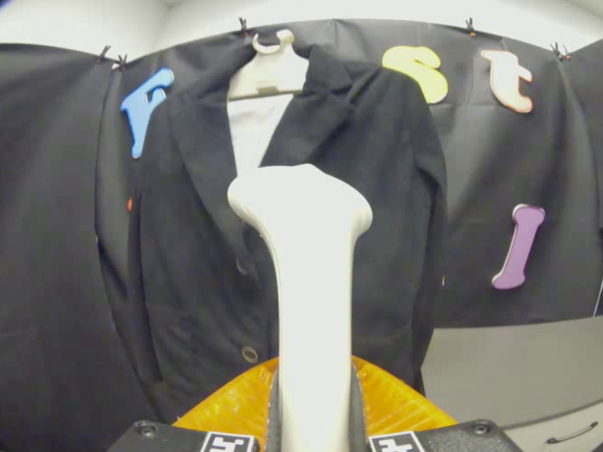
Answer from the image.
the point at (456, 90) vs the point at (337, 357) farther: The point at (456, 90).
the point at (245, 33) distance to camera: 81.1 cm.
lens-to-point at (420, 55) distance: 70.8 cm.
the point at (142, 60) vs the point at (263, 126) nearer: The point at (263, 126).
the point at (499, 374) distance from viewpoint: 29.6 cm.
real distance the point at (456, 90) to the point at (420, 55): 17.7 cm.
